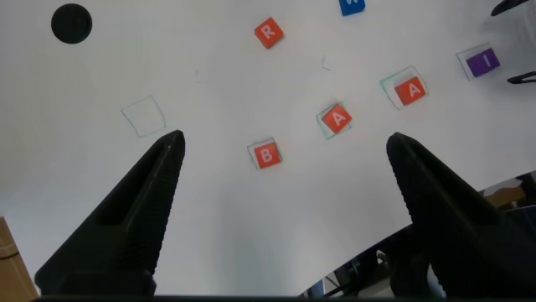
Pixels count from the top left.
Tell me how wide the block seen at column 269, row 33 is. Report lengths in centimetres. Around 3.2 cm, I'd say.
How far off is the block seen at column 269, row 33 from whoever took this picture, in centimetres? Close to 38.0 cm.
